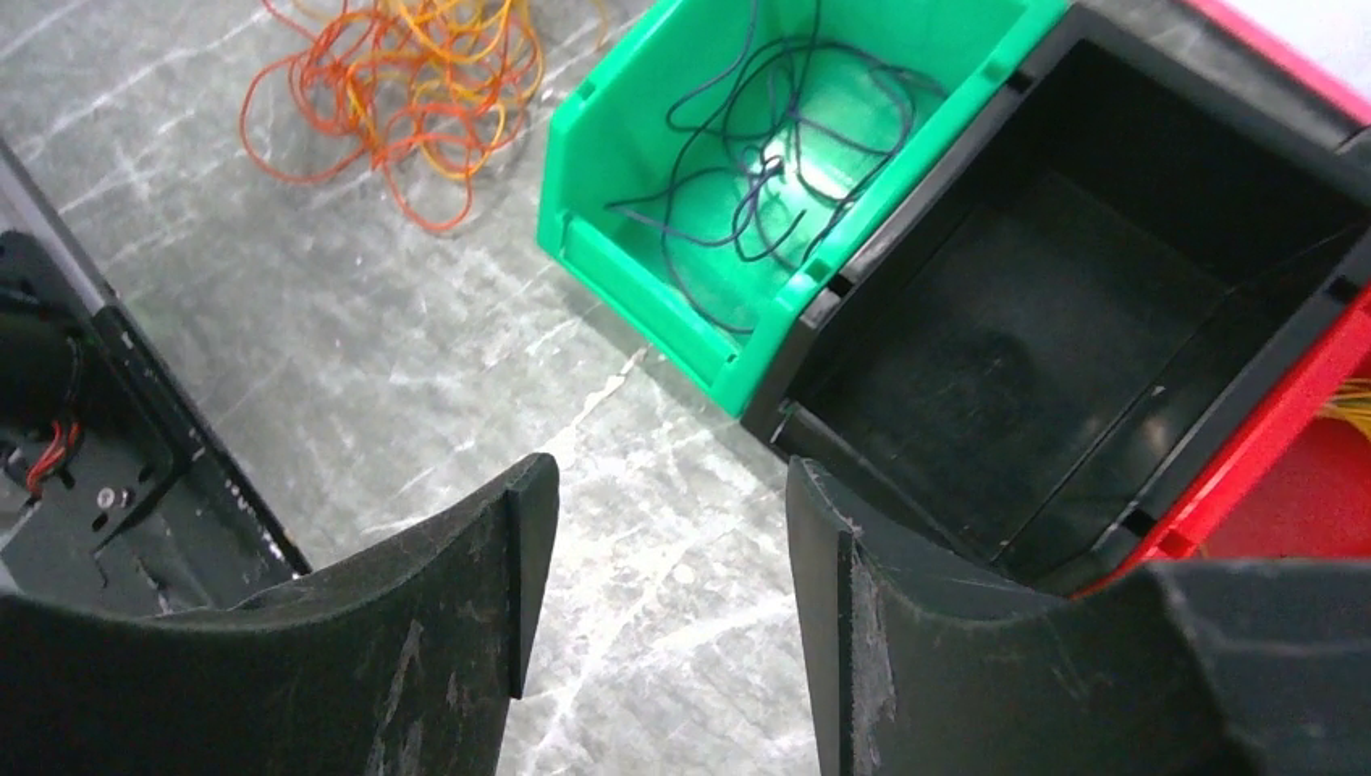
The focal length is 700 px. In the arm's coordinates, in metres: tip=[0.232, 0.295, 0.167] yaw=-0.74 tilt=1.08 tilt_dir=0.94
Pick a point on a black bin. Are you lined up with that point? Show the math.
Black bin: at (1116, 262)
Where the gripper would land if lowered straight down: (761, 501)
Error right in the image ≈ 0.149 m
Error up in the image ≈ 0.094 m
Image right, in the arm's axes = (cos(yaw), sin(yaw)) = (cos(-0.74), sin(-0.74)) = (0.738, -0.674)
Image up, in the arm's axes = (-sin(yaw), cos(yaw)) = (0.674, 0.738)
Move = error right * image right + error up * image up = 0.149 * (0.738, -0.674) + 0.094 * (0.674, 0.738) = (0.173, -0.031) m
Goal = tip + move = (0.232, 0.295) + (0.173, -0.031) = (0.405, 0.264) m
Distance to move = sqrt(0.173^2 + (-0.031)^2) = 0.176 m
Lined up (within 0.02 m)? 0.176 >= 0.02, so no
